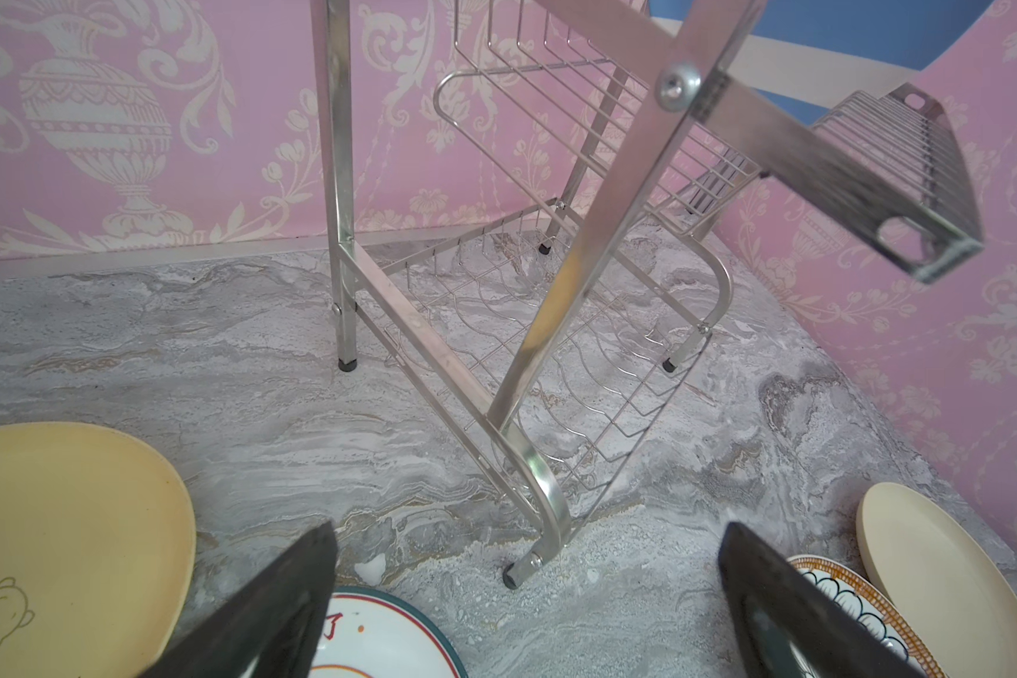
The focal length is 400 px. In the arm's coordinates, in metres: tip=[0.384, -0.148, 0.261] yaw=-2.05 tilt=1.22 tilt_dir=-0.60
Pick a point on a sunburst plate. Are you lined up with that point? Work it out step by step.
Sunburst plate: pixel (383, 638)
Where the gripper would land if lowered vertically: (410, 646)
Gap right in the picture ≈ -0.017 m
Gap up in the picture ≈ 0.003 m
Picture right, in the arm's axes = (cos(yaw), sin(yaw)) = (cos(-2.05), sin(-2.05)) = (-0.461, -0.887)
Picture up, in the arm's axes = (-sin(yaw), cos(yaw)) = (0.887, -0.461)
Move = gap right × picture right + gap up × picture up = -0.017 × (-0.461, -0.887) + 0.003 × (0.887, -0.461) = (0.010, 0.014) m
Goal = tip + move = (0.384, -0.148) + (0.010, 0.014) = (0.394, -0.134) m
Length of the move = √(0.010² + 0.014²) = 0.017 m
Lined up (within 0.02 m)? 0.017 < 0.02, so yes
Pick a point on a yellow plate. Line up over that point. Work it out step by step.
Yellow plate: pixel (71, 523)
Where the gripper would land if lowered vertically: (410, 646)
Gap right in the picture ≈ -0.218 m
Gap up in the picture ≈ 0.053 m
Picture right, in the arm's axes = (cos(yaw), sin(yaw)) = (cos(-2.05), sin(-2.05)) = (-0.461, -0.887)
Picture up, in the arm's axes = (-sin(yaw), cos(yaw)) = (0.887, -0.461)
Move = gap right × picture right + gap up × picture up = -0.218 × (-0.461, -0.887) + 0.053 × (0.887, -0.461) = (0.148, 0.169) m
Goal = tip + move = (0.384, -0.148) + (0.148, 0.169) = (0.532, 0.021) m
Length of the move = √(0.148² + 0.169²) = 0.225 m
Lined up already (within 0.02 m)? 0.225 ≥ 0.02, so no
